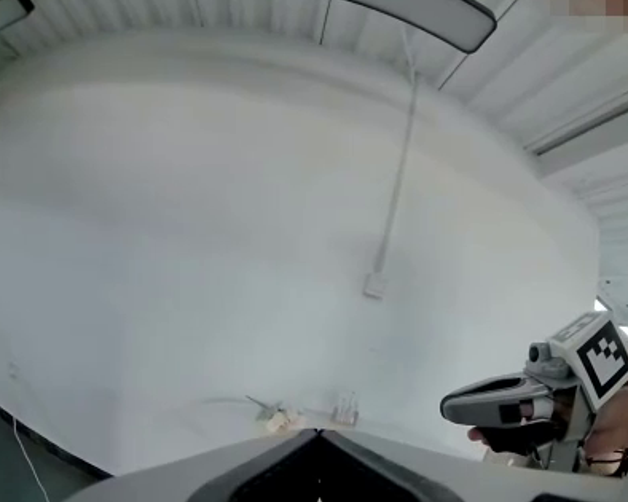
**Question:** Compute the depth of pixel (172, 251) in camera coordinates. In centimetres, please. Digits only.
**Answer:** 97.4

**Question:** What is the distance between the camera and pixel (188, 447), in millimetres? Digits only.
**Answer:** 789

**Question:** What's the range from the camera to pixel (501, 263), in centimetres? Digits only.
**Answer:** 116.1

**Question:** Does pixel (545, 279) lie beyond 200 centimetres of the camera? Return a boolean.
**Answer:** false

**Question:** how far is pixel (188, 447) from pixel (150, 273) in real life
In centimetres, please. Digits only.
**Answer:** 80.2

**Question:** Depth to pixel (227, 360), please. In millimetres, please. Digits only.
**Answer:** 899

